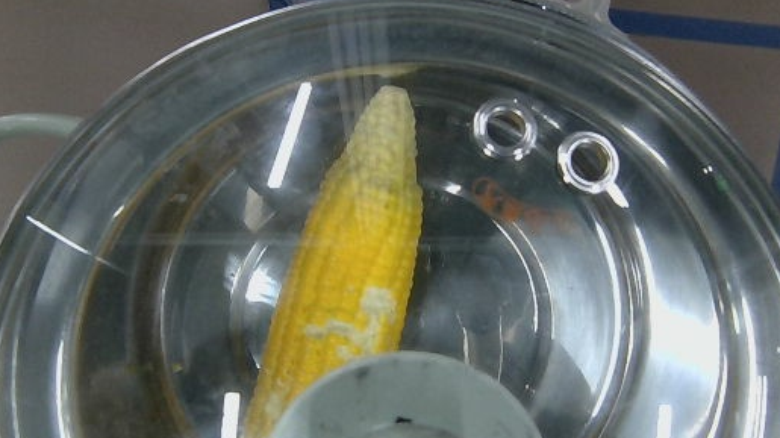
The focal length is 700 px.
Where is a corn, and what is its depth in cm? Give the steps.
Position in the image: (355, 285)
Endpoints: (280, 293), (401, 333)
Apparent size = √((401 - 280)² + (333 - 293)²) = 127 px
Actual size ≈ 4.4 cm
Distance from the camera = focal length × actual size / apparent size = 700 × 4.4 / 127 = 24.3 cm
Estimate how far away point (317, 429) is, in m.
0.16
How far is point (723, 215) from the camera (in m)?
0.20
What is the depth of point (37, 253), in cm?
19.3
